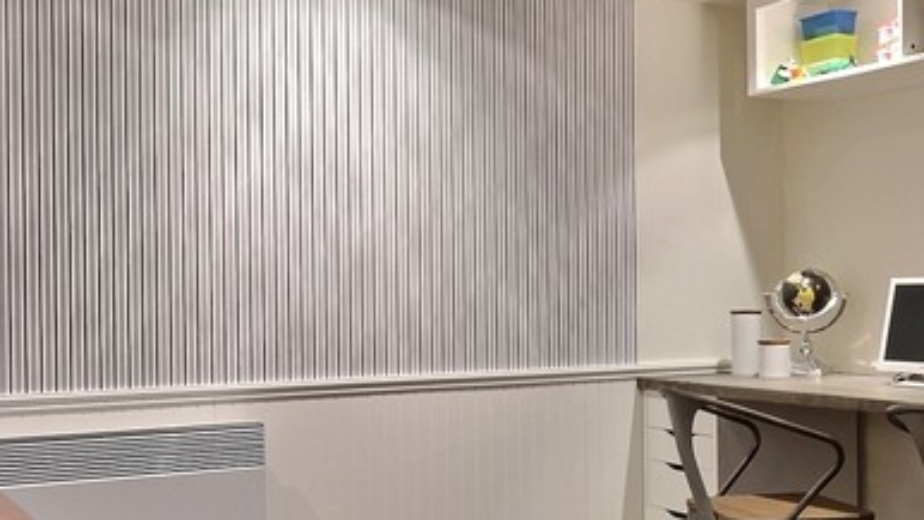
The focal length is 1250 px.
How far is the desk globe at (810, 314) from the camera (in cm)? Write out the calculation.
Edges: (806, 267), (806, 375)
Real span: about 39.2 cm
Apparent span = 375 - 267 = 108 px
Distance from the camera = focal length * real span / apparent span = 1250 * 39.2 / 108 = 453.7 cm
